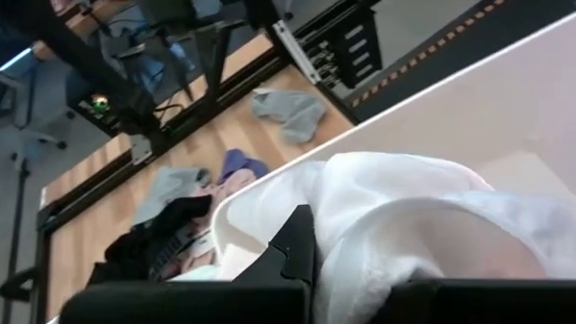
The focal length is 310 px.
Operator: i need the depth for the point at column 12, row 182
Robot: 8.6 feet.
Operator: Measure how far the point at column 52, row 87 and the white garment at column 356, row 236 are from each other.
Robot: 13.8 feet.
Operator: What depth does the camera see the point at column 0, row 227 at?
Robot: 7.7 feet.
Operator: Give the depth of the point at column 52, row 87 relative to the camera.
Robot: 10.9 feet.
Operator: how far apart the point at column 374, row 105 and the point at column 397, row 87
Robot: 0.5 feet.
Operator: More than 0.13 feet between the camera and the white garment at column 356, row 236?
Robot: Yes.
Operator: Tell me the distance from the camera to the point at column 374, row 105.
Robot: 5.2 feet.
